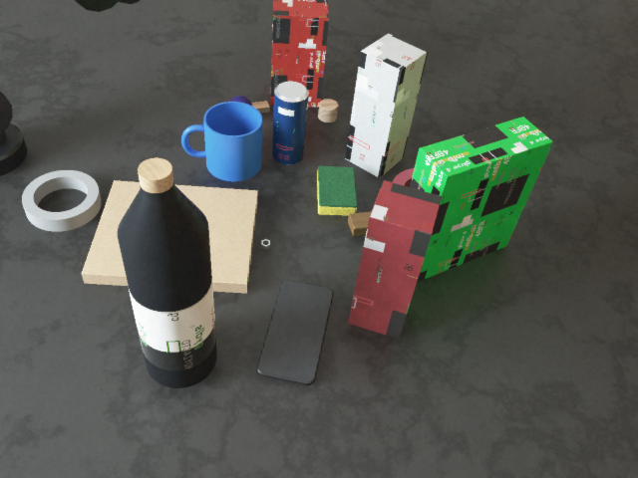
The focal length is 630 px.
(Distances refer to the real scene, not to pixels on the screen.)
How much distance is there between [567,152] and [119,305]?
814mm

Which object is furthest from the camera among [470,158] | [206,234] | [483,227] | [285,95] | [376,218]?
[285,95]

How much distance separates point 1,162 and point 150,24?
50.7 centimetres

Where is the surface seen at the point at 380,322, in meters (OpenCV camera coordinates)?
(0.080, 0.108, 0.825)

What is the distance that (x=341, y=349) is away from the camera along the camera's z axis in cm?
82.0

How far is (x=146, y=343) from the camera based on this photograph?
0.710m

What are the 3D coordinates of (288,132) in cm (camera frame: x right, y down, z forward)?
(-4.8, -16.8, 100.2)

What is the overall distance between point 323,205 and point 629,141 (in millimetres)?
626

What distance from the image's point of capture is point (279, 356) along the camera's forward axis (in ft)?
2.611

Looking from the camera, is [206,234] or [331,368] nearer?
[206,234]

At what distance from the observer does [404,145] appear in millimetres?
1068

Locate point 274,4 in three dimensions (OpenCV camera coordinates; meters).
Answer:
(-0.074, -0.393, 1.059)

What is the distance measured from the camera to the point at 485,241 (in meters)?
0.925

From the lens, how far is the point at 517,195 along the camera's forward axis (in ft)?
2.873

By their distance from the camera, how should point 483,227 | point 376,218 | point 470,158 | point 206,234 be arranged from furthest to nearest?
point 483,227, point 470,158, point 376,218, point 206,234

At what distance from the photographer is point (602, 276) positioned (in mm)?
945

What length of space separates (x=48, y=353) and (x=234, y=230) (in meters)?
0.295

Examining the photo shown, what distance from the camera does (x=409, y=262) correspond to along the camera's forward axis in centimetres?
73.0

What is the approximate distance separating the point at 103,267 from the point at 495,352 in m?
0.536

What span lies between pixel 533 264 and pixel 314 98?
49.0 cm

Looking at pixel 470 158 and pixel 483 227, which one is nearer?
pixel 470 158

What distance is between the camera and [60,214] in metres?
0.907

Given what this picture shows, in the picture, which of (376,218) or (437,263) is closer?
(376,218)
